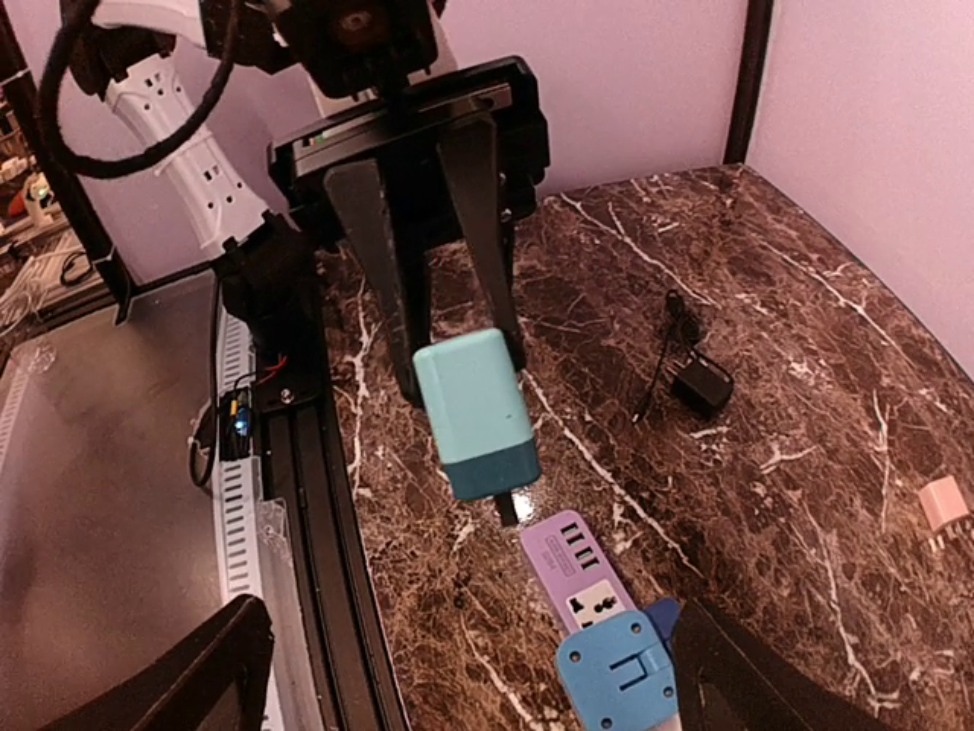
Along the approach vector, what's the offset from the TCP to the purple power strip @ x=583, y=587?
0.174 metres
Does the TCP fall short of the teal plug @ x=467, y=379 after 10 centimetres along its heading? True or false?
False
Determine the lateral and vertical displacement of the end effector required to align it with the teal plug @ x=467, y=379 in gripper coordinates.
0.002 metres left; 0.025 metres up
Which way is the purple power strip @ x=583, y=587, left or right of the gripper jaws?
Right
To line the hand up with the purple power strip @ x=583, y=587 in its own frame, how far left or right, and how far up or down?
0.075 metres right; 0.193 metres down
